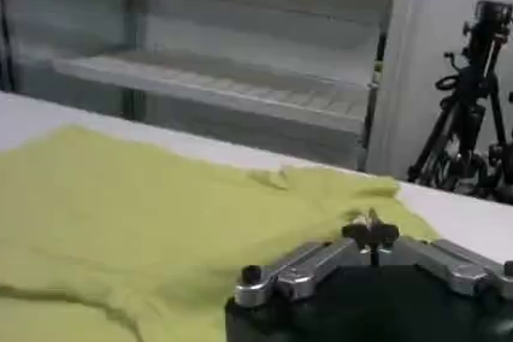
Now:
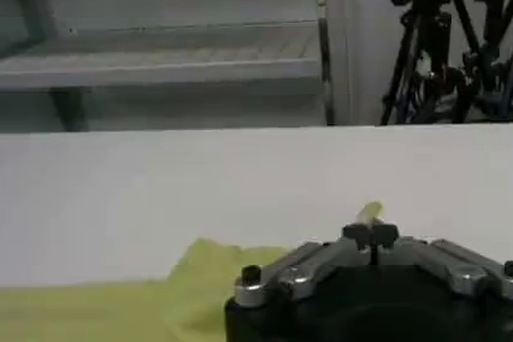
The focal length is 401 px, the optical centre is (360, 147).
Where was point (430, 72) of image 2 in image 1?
[457, 154]
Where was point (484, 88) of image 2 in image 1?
[504, 181]
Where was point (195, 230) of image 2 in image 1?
[247, 220]
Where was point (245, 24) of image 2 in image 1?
[303, 75]
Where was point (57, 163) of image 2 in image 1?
[144, 146]
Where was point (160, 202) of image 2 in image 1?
[222, 195]
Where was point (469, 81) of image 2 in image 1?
[491, 170]
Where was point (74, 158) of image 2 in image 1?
[157, 146]
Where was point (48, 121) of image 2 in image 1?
[111, 115]
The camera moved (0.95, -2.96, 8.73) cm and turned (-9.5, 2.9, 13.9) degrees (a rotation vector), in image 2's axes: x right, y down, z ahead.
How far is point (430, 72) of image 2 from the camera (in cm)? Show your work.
Same point in image 1: (457, 154)
Lens distortion: small
Without the rotation = (457, 154) rotated by (9.5, -2.9, -13.9) degrees = (428, 67)
Disparity in y = 67 - 72 = -5 px, too small to triangulate
Depth ≈ 92.2 cm
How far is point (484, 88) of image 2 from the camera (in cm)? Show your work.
Same point in image 1: (504, 181)
Lens distortion: small
Without the rotation = (504, 181) rotated by (9.5, -2.9, -13.9) degrees = (478, 82)
Disparity in x = 478 - 484 = -6 px, too small to triangulate
Depth ≈ 104.9 cm
